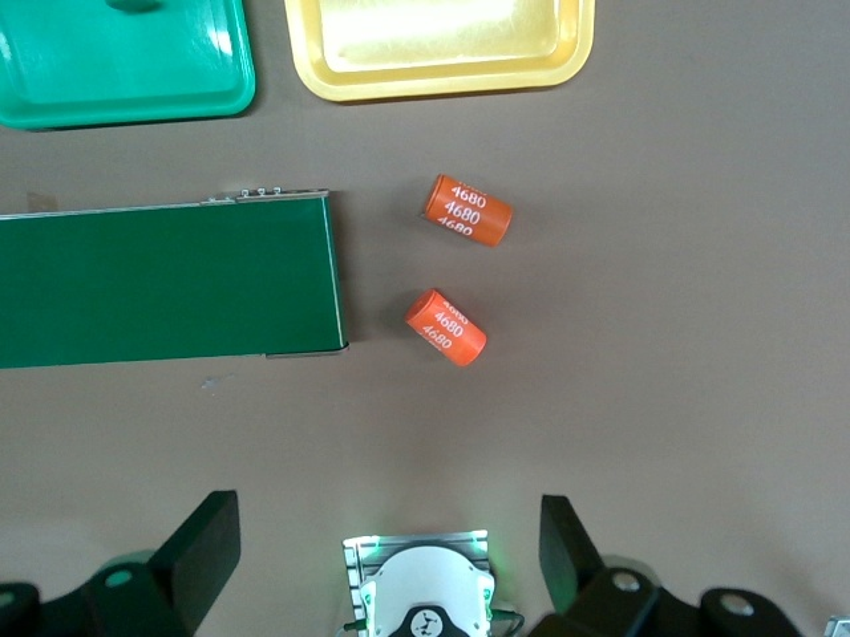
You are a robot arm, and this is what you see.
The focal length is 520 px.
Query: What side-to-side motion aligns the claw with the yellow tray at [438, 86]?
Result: 2.4 cm to the right to line up with the yellow tray.
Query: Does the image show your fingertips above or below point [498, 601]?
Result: In the image, the fingertips are above point [498, 601].
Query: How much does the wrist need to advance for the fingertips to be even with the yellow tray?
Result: Still 33.1 cm.
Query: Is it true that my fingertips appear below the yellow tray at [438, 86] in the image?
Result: Yes.
